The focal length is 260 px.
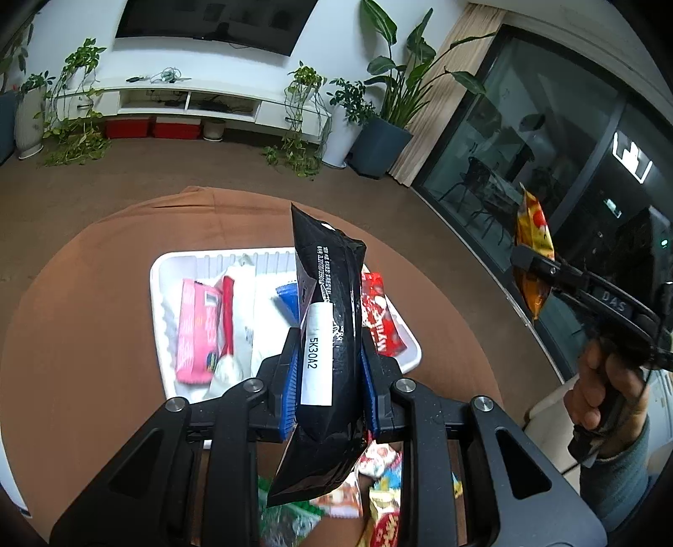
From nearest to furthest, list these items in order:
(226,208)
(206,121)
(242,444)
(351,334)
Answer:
(242,444) → (351,334) → (226,208) → (206,121)

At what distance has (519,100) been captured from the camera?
1.71 metres

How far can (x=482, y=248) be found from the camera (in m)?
2.26

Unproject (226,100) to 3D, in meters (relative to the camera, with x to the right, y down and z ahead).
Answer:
(-0.738, -1.233, 1.492)

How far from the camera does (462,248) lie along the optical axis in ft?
7.10

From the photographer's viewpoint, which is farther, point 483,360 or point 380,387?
point 483,360

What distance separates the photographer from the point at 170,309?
0.757ft

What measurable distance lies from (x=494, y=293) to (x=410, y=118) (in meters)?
1.65

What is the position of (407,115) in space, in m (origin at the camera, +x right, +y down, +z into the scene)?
(0.682, -1.319, 1.857)

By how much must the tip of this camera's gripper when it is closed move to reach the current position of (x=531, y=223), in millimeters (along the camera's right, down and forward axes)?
(153, -70, 18)

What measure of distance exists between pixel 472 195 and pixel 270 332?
2.70 meters

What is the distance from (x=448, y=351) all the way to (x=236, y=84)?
2.03 m

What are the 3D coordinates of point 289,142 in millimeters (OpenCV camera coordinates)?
(-284, -935, 1733)

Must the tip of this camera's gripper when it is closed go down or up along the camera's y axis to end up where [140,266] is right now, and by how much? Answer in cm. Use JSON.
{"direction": "up", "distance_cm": 4.0}

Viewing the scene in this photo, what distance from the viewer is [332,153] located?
6.483 feet

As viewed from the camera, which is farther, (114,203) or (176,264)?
(114,203)

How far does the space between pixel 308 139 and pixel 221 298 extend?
75.29 inches

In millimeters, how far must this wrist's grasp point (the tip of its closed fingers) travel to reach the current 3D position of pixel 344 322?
27

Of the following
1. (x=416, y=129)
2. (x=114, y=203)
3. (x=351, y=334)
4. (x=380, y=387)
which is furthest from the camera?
(x=416, y=129)

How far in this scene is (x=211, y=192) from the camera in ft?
1.33

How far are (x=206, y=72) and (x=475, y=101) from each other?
2.58m

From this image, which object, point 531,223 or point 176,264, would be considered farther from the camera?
point 176,264

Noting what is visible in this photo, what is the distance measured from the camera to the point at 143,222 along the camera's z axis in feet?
1.03

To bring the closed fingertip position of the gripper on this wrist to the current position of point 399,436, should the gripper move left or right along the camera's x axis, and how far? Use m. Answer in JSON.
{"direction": "right", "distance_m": 0.022}

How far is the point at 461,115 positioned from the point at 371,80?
43.46 inches

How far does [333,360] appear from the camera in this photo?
98 mm

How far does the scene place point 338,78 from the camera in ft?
5.51
